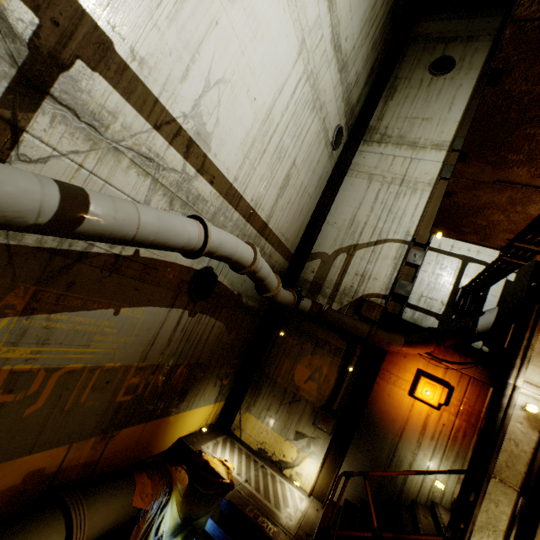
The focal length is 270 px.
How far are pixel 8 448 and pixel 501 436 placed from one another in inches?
296

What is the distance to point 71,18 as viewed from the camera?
2.80 m

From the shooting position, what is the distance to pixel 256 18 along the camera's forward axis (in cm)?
477

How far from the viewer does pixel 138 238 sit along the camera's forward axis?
2961 mm

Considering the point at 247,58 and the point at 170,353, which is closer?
the point at 247,58

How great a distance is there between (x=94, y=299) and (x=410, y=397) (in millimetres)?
7819

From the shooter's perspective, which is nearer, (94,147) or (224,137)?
(94,147)

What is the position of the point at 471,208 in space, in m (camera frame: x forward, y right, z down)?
(4.27, 3.18, -0.97)

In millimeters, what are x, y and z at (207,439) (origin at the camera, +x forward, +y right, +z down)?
(7820, -1796, 4900)

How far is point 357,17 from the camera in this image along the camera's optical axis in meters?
7.75

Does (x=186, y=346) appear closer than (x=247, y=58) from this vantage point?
No

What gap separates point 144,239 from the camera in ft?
9.93

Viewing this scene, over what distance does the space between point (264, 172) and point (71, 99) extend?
4.10 meters

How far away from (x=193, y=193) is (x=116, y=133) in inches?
61.9

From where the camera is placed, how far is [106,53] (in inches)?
124

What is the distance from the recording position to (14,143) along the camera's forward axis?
2764 millimetres

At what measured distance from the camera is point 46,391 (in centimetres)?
389

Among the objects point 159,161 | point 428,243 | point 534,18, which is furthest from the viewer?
point 428,243

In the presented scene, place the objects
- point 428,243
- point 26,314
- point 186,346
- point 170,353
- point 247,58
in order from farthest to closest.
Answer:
point 428,243
point 186,346
point 170,353
point 247,58
point 26,314

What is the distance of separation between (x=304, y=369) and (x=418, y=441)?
135 inches

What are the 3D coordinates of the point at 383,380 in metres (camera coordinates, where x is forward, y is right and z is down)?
(7.66, 3.22, 3.15)

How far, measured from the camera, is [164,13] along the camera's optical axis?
3527mm

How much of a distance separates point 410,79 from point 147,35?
10.4 meters
